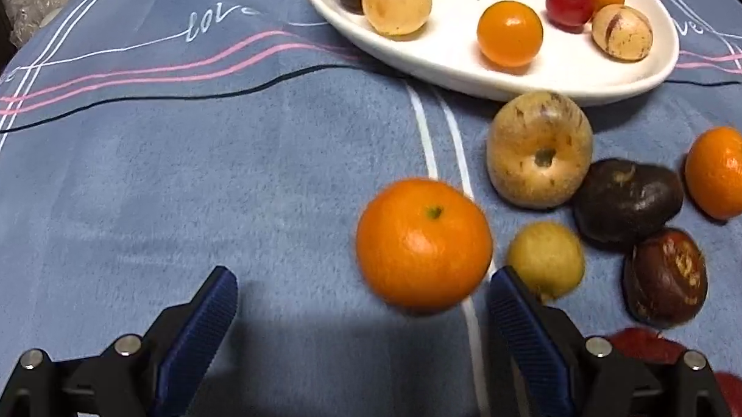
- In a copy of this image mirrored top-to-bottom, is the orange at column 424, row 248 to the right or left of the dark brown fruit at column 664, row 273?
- left
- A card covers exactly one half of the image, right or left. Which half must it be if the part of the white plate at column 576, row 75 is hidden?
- right
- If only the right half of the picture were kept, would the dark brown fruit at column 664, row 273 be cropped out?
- no
